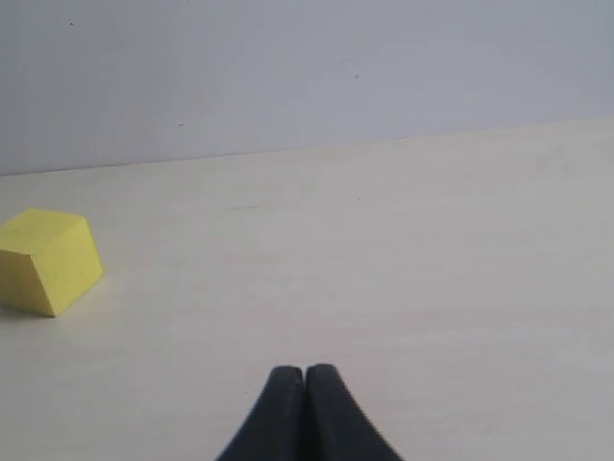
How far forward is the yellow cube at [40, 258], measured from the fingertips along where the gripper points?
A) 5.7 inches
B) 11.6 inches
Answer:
B
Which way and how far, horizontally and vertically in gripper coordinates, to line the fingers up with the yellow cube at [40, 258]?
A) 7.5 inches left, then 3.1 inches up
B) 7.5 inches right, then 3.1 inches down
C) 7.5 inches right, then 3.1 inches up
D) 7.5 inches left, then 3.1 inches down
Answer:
D
